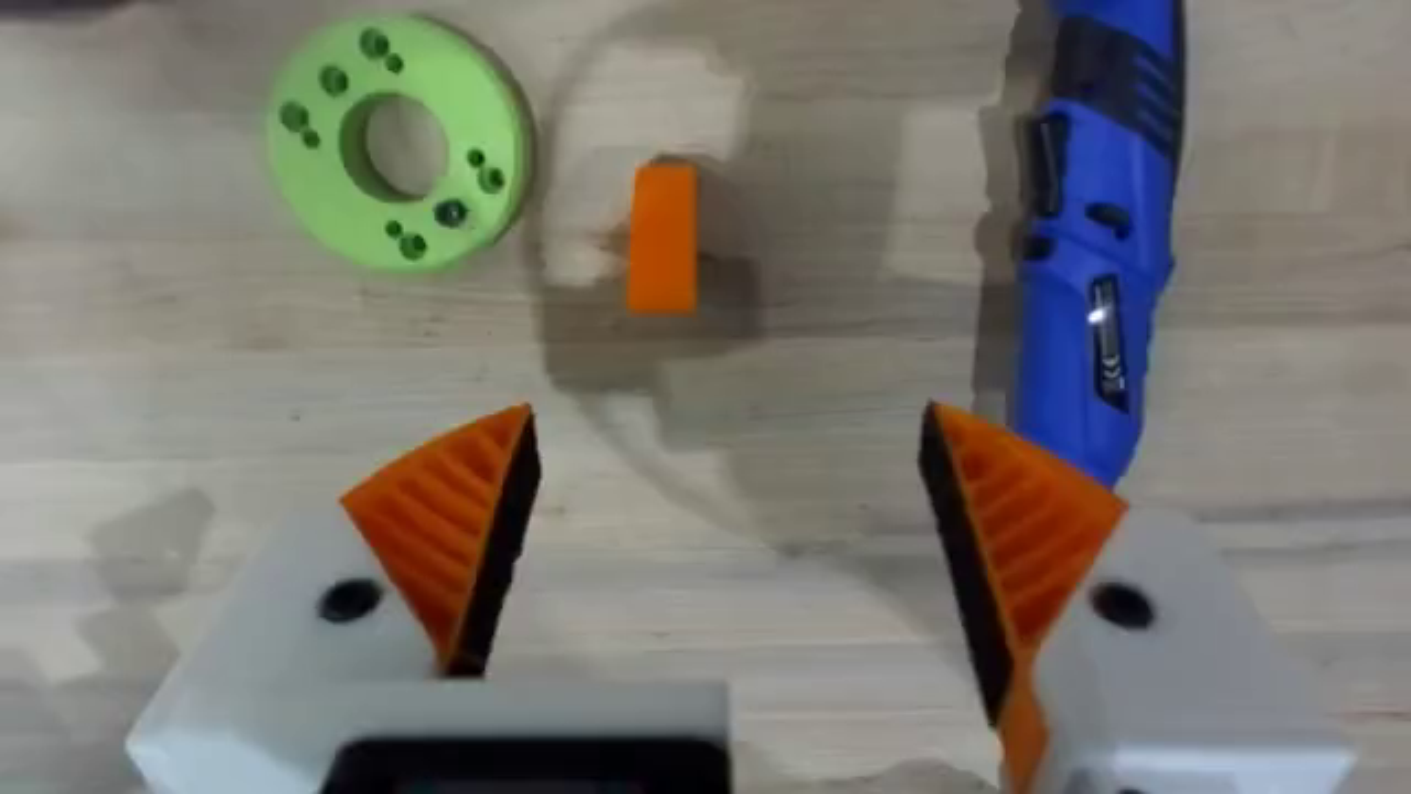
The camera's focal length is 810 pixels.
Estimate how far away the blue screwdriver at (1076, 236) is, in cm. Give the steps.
Physical size: about 4.8 cm
Edge pixels: (1025, 233), (1170, 244)
Size in pixels = sqrt((1170 - 1025)^2 + (244 - 233)^2) = 145 px
Distance = focal length * physical size / size in pixels = 810 * 4.8 / 145 = 26.8 cm
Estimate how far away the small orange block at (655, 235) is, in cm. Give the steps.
Physical size: about 2.0 cm
Edge pixels: (629, 235), (697, 235)
Size in pixels = 697 - 629 = 68 px
Distance = focal length * physical size / size in pixels = 810 * 2.0 / 68 = 23.8 cm
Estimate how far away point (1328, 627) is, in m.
0.371
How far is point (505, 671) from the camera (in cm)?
36.9
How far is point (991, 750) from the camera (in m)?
0.388
